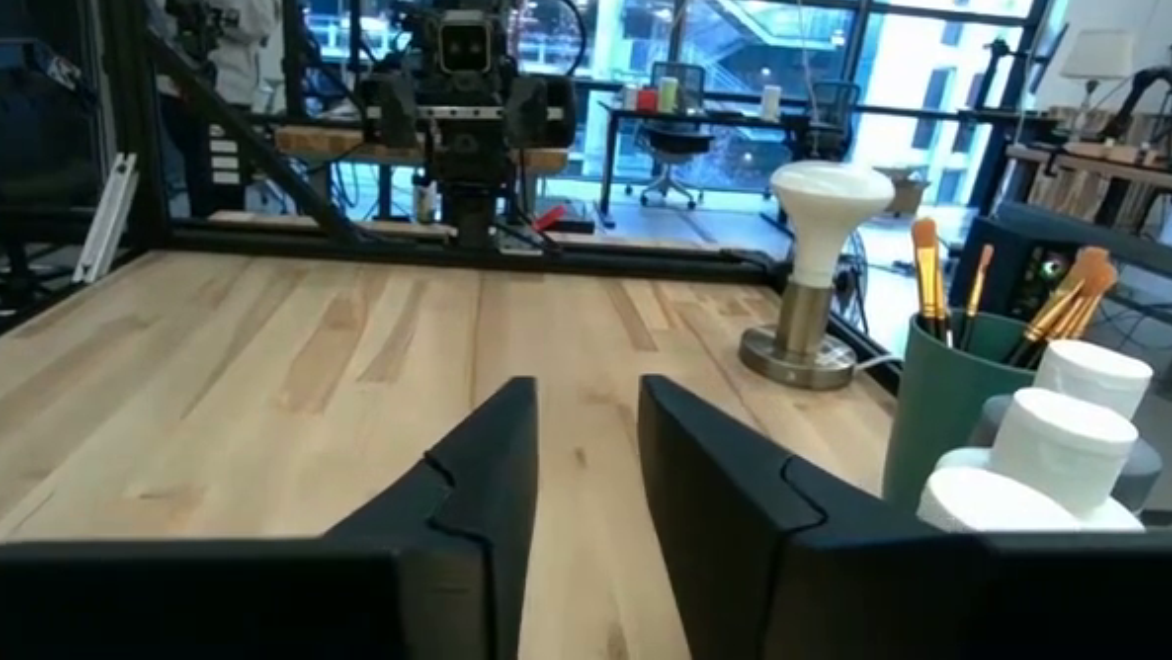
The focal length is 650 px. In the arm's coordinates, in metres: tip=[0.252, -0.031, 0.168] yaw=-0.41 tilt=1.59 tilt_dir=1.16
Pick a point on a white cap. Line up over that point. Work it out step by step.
White cap: at (975, 500)
Going straight down, the gripper lands: below the picture
Error right in the picture ≈ 0.112 m
Error up in the picture ≈ 0.051 m
Picture right, in the arm's axes = (cos(yaw), sin(yaw)) = (cos(-0.41), sin(-0.41)) = (0.917, -0.399)
Picture up, in the arm's axes = (-sin(yaw), cos(yaw)) = (0.399, 0.917)
Move = error right · picture right + error up · picture up = 0.112 · (0.917, -0.399) + 0.051 · (0.399, 0.917) = (0.123, 0.002) m
Target = tip + move = (0.252, -0.031) + (0.123, 0.002) = (0.375, -0.029) m
Distance to move = √(0.123² + 0.002²) = 0.123 m
Already lined up (within 0.02 m)? 0.123 ≥ 0.02, so no
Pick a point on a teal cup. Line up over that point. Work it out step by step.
Teal cup: at (953, 376)
Going straight down, the gripper lands: below the picture
Error right in the picture ≈ 0.198 m
Error up in the picture ≈ 0.191 m
Picture right, in the arm's axes = (cos(yaw), sin(yaw)) = (cos(-0.41), sin(-0.41)) = (0.917, -0.399)
Picture up, in the arm's axes = (-sin(yaw), cos(yaw)) = (0.399, 0.917)
Move = error right · picture right + error up · picture up = 0.198 · (0.917, -0.399) + 0.191 · (0.399, 0.917) = (0.258, 0.096) m
Target = tip + move = (0.252, -0.031) + (0.258, 0.096) = (0.510, 0.065) m
Distance to move = √(0.258² + 0.096²) = 0.275 m
Already lined up (within 0.02 m)? 0.275 ≥ 0.02, so no
